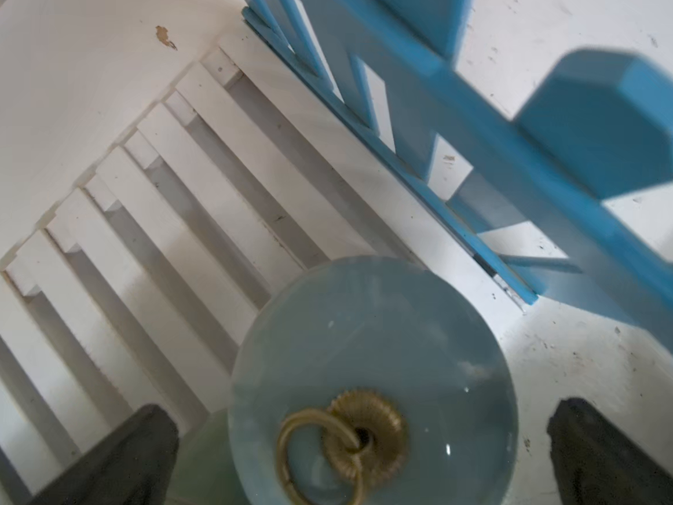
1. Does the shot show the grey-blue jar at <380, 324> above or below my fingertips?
above
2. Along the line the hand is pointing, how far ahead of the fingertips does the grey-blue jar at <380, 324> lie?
~17 millimeters
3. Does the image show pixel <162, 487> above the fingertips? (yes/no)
no
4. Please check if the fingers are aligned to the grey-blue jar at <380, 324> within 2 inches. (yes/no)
yes
